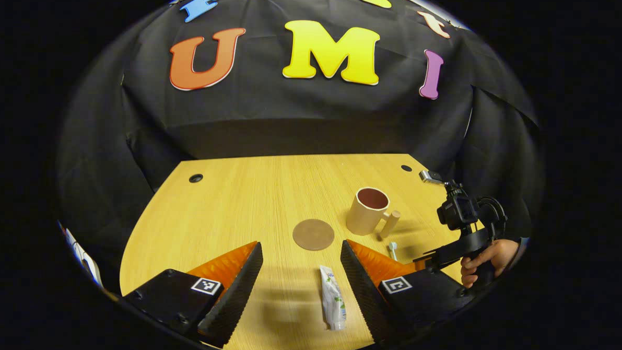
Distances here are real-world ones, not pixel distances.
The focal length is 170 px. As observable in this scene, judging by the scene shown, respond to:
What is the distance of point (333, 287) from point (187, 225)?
1.121ft

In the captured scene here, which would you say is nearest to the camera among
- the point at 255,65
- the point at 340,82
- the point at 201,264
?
the point at 201,264

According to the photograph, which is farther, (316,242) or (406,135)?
(406,135)

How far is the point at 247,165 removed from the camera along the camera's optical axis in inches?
21.11

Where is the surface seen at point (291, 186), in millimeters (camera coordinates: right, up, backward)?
(-54, -36, -467)

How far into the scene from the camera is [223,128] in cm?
48.2

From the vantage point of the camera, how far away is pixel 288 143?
0.574 metres

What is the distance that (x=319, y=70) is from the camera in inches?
16.47

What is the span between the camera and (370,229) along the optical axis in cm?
31.5

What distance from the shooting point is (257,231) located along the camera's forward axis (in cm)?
32.1

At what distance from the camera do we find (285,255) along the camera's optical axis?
0.278 meters

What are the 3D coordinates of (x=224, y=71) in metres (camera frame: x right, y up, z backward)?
(-0.253, 0.353, -0.359)

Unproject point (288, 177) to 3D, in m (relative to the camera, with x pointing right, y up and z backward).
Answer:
(-0.068, -0.008, -0.501)

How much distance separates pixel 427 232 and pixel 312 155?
48.8 cm

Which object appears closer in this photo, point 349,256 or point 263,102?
point 349,256

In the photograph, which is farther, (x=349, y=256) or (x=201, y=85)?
(x=201, y=85)

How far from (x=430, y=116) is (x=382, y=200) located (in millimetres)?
623

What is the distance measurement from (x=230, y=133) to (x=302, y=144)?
26.0 cm

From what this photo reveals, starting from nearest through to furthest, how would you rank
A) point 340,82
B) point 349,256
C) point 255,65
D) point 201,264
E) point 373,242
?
point 349,256
point 201,264
point 373,242
point 255,65
point 340,82

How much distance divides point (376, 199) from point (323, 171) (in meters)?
0.246

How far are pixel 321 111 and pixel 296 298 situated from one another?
563 mm

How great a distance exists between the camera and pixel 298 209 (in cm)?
39.1

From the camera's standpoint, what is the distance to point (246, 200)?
15.61 inches
